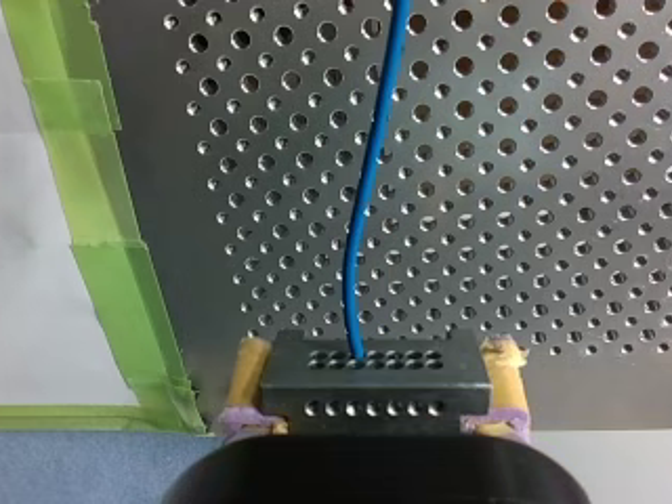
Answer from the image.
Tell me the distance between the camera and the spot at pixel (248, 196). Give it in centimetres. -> Approximately 33.4cm.
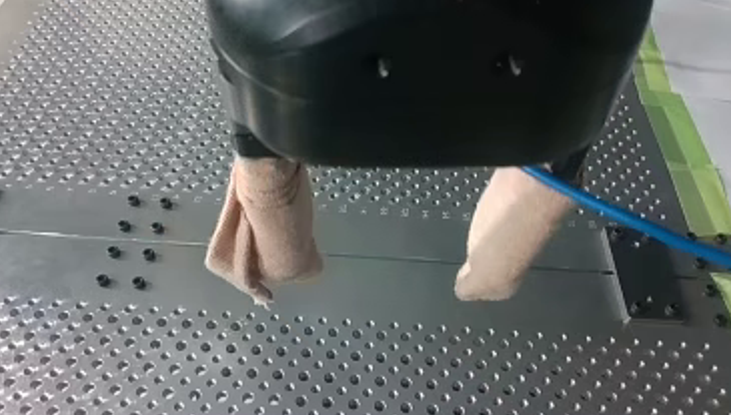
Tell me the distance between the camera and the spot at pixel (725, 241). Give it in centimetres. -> Approximately 56.9cm.
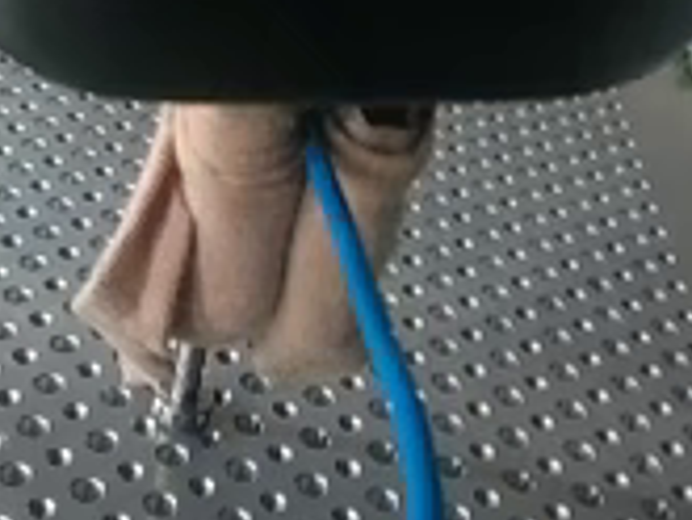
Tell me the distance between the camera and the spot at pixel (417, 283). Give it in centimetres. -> Approximately 45.8cm.
